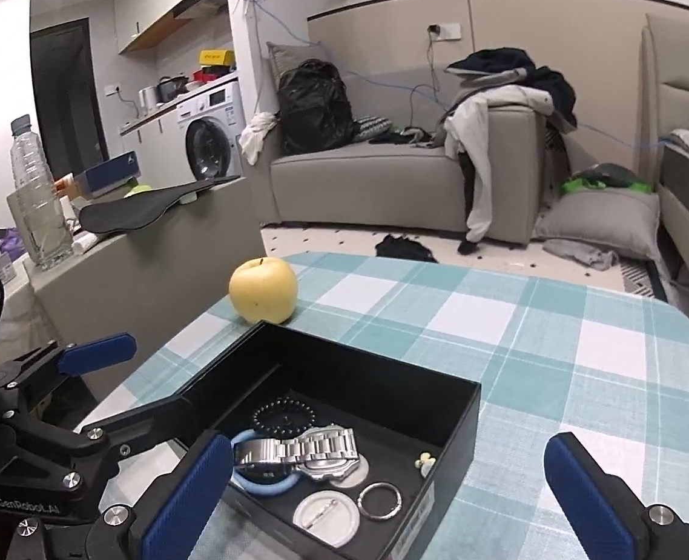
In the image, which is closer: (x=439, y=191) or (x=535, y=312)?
(x=535, y=312)

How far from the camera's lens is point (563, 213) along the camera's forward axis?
1205mm

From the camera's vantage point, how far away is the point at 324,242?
5.190 feet

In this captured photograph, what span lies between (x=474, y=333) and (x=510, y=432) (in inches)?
4.82

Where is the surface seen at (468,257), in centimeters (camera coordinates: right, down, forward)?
(42.9, -8.3, 125.4)

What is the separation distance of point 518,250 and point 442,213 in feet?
1.02

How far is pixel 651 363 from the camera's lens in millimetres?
249

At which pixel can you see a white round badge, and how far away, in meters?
[325,515], 0.197 meters

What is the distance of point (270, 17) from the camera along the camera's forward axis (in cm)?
169.6

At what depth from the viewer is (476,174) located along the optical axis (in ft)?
3.76

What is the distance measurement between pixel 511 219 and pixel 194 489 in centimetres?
132.2

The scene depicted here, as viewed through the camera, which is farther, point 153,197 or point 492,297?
point 153,197

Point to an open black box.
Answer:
(428,511)

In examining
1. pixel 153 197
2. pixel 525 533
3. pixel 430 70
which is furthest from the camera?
pixel 430 70

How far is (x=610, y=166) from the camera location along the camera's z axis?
48.22 inches

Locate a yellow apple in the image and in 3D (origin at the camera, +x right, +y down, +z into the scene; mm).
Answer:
[263, 290], at (-83, 10, 374)

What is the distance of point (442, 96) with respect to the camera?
5.217 ft

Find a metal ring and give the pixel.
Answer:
(359, 502)

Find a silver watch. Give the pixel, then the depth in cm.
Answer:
(313, 451), 22.9 cm

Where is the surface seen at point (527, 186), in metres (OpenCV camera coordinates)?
(0.616, -0.339, 1.149)

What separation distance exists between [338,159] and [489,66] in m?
0.71

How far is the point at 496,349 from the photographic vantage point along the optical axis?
1.031ft
